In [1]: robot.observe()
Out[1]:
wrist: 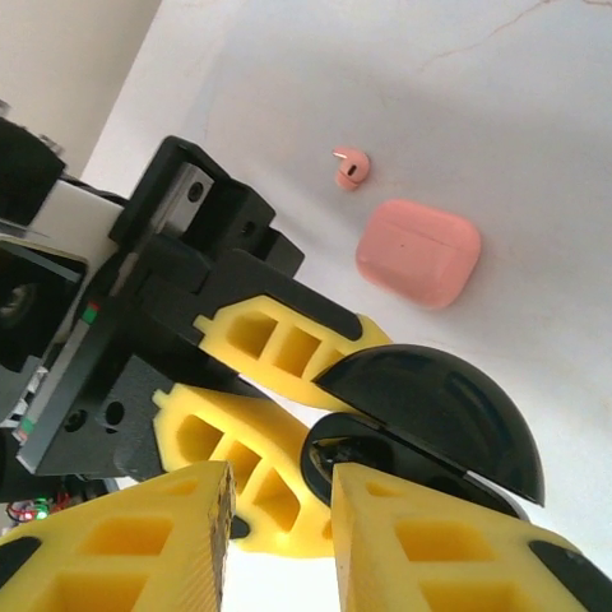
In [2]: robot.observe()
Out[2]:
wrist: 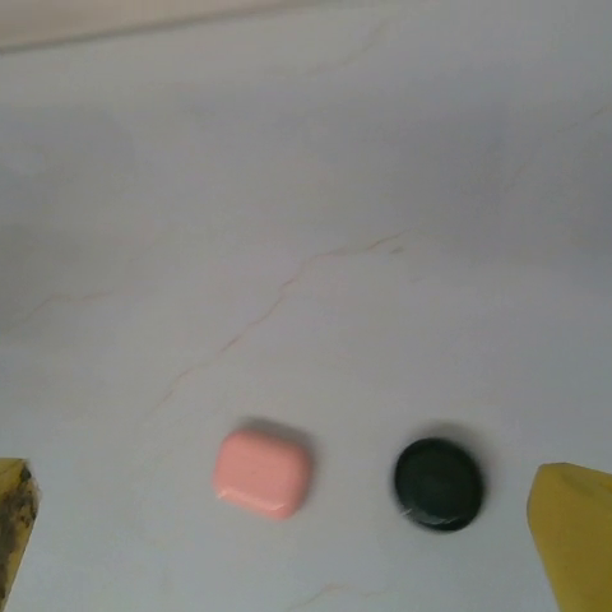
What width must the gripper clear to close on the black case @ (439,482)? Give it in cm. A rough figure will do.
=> about 5 cm
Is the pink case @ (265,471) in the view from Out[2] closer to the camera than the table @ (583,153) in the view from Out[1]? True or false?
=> false
